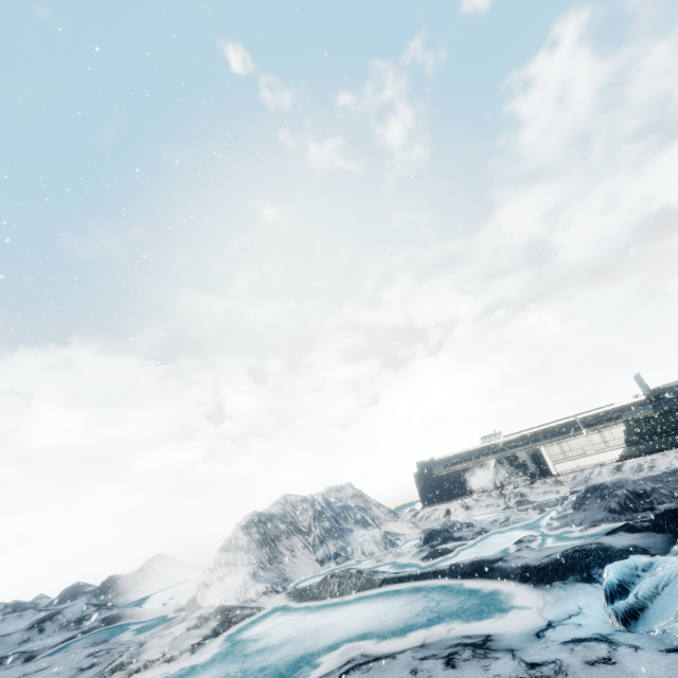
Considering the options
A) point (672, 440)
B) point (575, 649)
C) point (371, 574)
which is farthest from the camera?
point (672, 440)

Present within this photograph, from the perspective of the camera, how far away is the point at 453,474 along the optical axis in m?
37.6

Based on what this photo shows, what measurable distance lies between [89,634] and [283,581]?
16.7 metres

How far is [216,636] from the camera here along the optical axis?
53.4 ft

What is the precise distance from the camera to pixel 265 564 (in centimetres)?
2492

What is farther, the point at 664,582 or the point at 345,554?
the point at 345,554

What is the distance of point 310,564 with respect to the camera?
26516 millimetres

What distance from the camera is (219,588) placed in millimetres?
23266

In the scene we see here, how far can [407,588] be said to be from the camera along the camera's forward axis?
15.9m

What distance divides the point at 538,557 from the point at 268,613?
14.0 meters

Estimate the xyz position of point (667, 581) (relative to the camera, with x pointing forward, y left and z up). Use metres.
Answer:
(8.22, -7.97, -5.87)

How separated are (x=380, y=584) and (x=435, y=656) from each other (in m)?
9.41

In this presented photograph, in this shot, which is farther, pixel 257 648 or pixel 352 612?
pixel 352 612

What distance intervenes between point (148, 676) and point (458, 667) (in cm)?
1376

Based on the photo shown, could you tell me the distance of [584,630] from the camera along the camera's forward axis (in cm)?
803

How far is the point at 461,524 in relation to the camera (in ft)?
82.6

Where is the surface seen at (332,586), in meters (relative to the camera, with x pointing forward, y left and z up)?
(17.94, 0.36, -13.09)

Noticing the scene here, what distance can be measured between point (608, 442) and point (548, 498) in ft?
28.4

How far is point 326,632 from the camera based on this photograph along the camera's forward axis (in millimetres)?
13836

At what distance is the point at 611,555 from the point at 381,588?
10.1 meters

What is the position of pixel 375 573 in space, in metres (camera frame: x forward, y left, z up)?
(18.39, -1.98, -12.73)

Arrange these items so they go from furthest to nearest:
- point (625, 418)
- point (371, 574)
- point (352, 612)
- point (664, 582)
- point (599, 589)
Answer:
point (625, 418) → point (371, 574) → point (352, 612) → point (599, 589) → point (664, 582)
